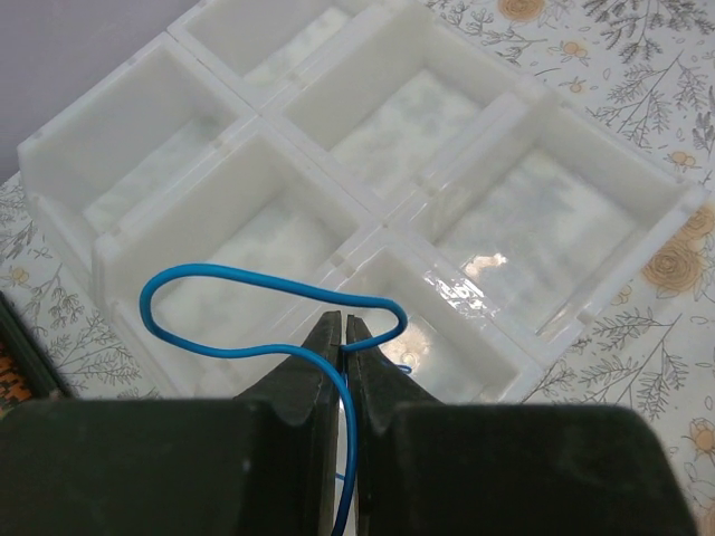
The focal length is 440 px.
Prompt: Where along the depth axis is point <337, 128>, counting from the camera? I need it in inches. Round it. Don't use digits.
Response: fourteen inches

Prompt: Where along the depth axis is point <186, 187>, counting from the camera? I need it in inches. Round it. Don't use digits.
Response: eleven inches

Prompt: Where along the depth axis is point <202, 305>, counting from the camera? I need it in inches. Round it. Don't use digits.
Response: fourteen inches

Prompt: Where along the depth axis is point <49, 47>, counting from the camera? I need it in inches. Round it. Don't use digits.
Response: fifteen inches

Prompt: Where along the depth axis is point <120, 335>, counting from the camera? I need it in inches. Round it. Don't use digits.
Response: twelve inches

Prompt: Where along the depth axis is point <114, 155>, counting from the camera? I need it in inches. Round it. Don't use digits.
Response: fifteen inches

